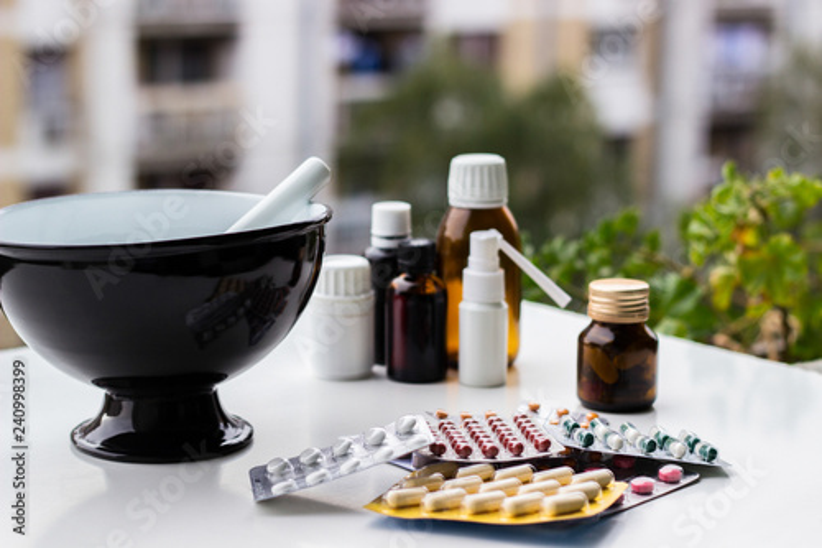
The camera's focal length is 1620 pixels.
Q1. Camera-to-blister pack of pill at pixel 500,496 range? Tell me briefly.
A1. Roughly 726 millimeters from the viewpoint.

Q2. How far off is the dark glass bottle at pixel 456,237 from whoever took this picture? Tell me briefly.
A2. Roughly 914 millimeters from the viewpoint.

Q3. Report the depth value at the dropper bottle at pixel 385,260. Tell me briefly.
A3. 926 millimeters from the camera.

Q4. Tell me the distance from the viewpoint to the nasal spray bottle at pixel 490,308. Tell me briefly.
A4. Maybe 886 millimeters.

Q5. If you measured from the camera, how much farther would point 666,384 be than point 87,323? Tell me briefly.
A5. 152 millimeters behind.

